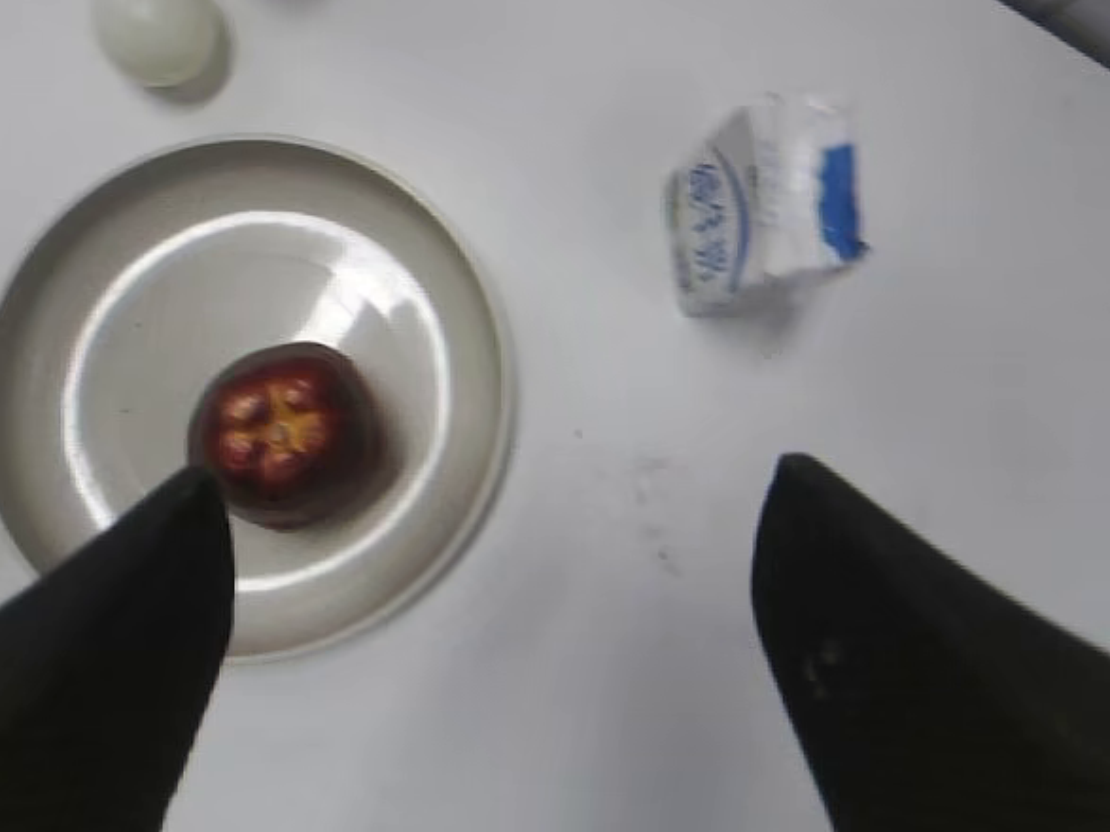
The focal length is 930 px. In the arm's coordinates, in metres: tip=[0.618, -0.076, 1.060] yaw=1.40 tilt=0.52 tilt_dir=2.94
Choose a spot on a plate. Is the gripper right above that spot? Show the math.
Plate: at (112, 322)
Spot straight below the gripper: (482, 462)
Offset right in the picture ~ -0.148 m
Offset up in the picture ~ 0.059 m
Picture right, in the arm's axes = (cos(yaw), sin(yaw)) = (cos(1.40), sin(1.40)) = (0.170, 0.985)
Picture up, in the arm's axes = (-sin(yaw), cos(yaw)) = (-0.985, 0.170)
Move = offset right * picture right + offset up * picture up = -0.148 * (0.170, 0.985) + 0.059 * (-0.985, 0.170) = (-0.083, -0.136) m
Goal = tip + move = (0.618, -0.076) + (-0.083, -0.136) = (0.535, -0.212) m
Distance to move = sqrt((-0.083)**2 + (-0.136)**2) = 0.159 m
Lined up (within 0.02 m)? 0.159 >= 0.02, so no
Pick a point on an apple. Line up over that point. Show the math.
Apple: at (284, 433)
Spot straight below the gripper: (482, 462)
Offset right in the picture ~ -0.069 m
Offset up in the picture ~ 0.013 m
Picture right, in the arm's axes = (cos(yaw), sin(yaw)) = (cos(1.40), sin(1.40)) = (0.170, 0.985)
Picture up, in the arm's axes = (-sin(yaw), cos(yaw)) = (-0.985, 0.170)
Move = offset right * picture right + offset up * picture up = -0.069 * (0.170, 0.985) + 0.013 * (-0.985, 0.170) = (-0.025, -0.066) m
Goal = tip + move = (0.618, -0.076) + (-0.025, -0.066) = (0.593, -0.142) m
Distance to move = sqrt((-0.025)**2 + (-0.066)**2) = 0.071 m
Lined up before moving (within 0.02 m)? 0.071 >= 0.02, so no
